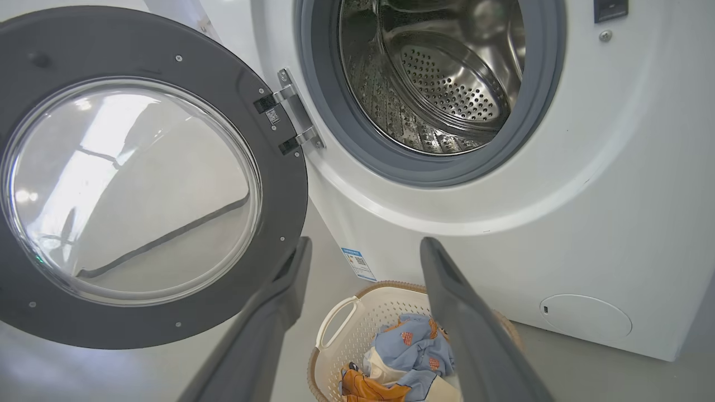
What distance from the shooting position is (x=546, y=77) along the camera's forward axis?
0.243 m

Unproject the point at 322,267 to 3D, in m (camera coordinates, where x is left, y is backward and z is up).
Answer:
(0.097, -0.824, -0.201)

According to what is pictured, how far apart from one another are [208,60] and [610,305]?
601 mm

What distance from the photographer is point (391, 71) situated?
64.4 centimetres

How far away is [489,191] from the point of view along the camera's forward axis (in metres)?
0.357

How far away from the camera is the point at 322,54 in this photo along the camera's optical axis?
399 mm

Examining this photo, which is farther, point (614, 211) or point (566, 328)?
point (566, 328)

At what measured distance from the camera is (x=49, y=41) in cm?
27.9

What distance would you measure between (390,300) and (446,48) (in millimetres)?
518

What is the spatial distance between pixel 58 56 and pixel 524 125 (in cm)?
50.8

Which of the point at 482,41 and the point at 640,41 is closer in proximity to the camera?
the point at 640,41

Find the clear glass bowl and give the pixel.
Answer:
[132, 190]

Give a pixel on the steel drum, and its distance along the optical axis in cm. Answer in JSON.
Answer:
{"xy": [441, 83], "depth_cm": 60.7}

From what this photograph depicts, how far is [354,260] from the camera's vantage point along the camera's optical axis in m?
0.669

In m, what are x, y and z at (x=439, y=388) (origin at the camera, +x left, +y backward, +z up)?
(-0.122, -0.390, -0.269)

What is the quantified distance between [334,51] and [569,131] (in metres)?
0.327

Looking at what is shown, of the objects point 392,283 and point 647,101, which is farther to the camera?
point 392,283

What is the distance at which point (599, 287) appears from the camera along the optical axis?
32.2cm

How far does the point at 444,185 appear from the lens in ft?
1.285
